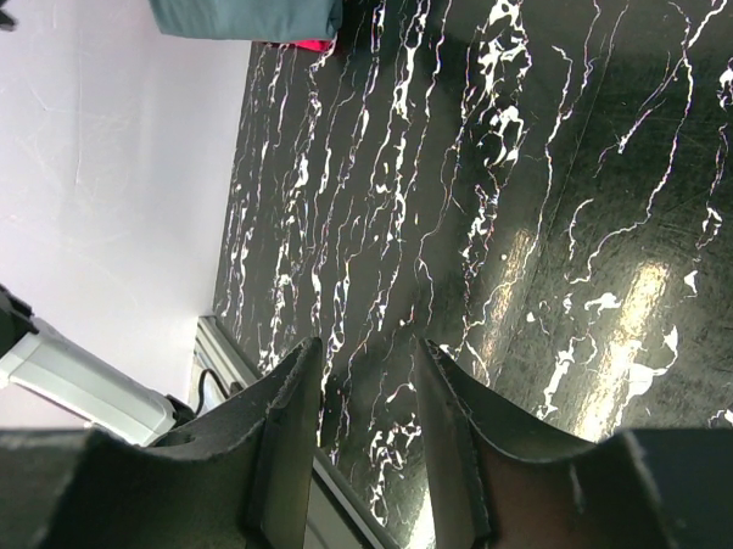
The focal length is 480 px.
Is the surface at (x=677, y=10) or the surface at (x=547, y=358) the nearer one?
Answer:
the surface at (x=677, y=10)
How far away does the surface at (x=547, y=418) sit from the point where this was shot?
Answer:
around 31.6 cm
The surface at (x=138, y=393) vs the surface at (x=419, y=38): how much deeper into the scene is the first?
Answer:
around 12.8 cm
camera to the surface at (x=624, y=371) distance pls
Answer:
around 27.7 cm
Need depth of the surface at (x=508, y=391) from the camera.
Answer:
around 34.2 cm
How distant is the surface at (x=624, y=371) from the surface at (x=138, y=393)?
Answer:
around 51.1 cm
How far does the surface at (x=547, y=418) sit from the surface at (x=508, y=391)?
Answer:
around 3.4 cm
